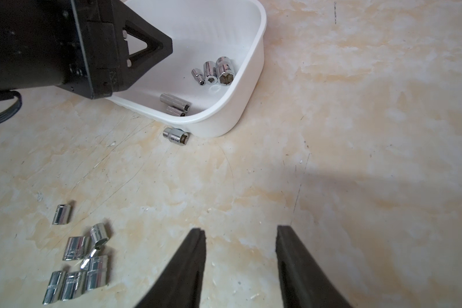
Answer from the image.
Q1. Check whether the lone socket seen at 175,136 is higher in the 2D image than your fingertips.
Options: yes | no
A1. yes

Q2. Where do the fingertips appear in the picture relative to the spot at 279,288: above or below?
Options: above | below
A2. above

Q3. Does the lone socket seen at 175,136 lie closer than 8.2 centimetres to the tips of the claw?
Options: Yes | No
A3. No

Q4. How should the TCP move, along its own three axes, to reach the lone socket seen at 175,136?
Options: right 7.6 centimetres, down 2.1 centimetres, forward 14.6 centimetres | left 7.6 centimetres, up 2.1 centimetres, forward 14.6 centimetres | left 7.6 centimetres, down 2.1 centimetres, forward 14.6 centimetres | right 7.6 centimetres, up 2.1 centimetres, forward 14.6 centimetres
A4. left 7.6 centimetres, down 2.1 centimetres, forward 14.6 centimetres

